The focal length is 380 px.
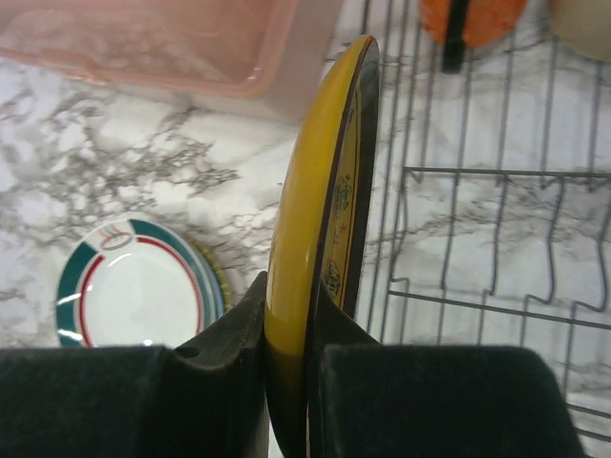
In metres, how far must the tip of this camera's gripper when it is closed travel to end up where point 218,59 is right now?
0.184

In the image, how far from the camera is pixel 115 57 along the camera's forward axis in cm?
30.9

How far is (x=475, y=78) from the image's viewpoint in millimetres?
329

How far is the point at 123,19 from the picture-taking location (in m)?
0.238

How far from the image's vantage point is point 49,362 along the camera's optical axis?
0.033m

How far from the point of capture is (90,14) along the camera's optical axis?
0.250m

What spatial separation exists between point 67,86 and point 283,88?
1.350 ft

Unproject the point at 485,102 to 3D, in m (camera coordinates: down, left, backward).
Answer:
(-0.113, -0.155, -0.326)

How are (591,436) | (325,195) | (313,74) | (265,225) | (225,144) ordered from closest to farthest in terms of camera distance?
(325,195) → (591,436) → (313,74) → (265,225) → (225,144)

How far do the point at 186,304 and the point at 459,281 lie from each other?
272 millimetres

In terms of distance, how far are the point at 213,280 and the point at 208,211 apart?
0.091 meters

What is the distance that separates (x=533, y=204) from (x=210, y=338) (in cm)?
30.8

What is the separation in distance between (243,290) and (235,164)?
5.50 inches

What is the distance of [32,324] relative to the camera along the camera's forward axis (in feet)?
1.747

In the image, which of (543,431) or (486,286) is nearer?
(543,431)

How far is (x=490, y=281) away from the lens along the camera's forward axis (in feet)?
1.033

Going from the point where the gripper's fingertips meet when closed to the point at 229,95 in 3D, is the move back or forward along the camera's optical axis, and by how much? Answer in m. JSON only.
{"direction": "forward", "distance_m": 0.141}

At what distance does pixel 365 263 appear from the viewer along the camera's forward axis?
0.357 meters

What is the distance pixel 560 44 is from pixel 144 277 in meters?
0.452

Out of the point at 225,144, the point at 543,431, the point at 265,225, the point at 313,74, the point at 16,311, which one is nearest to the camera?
the point at 543,431

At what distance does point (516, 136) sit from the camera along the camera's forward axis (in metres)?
0.314

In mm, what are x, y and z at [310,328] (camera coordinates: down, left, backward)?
(23, -1, -87)

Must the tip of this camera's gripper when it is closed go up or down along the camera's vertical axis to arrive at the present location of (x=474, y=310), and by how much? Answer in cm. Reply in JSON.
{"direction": "down", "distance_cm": 4.8}

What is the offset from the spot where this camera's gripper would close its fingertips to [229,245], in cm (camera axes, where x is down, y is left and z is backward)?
(-0.4, 8.1, -26.6)

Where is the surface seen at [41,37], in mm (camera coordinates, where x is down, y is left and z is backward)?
(-171, 236, -328)

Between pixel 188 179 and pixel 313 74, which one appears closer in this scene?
pixel 313 74

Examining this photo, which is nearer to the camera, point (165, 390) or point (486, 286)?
point (165, 390)
